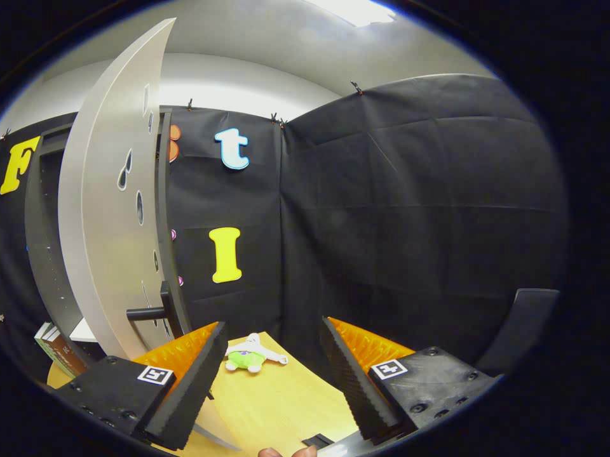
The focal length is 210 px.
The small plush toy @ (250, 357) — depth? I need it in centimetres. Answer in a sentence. The distance between the lens and the small plush toy @ (250, 357) is 59.8 centimetres.
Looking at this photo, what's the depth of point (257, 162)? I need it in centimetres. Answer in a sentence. Point (257, 162) is at a depth of 115.4 centimetres.
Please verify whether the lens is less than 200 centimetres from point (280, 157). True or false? True.
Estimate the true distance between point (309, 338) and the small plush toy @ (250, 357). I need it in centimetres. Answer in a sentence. The distance of point (309, 338) from the small plush toy @ (250, 357) is about 61.9 centimetres.
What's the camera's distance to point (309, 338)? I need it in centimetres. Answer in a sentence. Point (309, 338) sits 112.0 centimetres from the camera.
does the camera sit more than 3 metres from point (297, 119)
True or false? False.
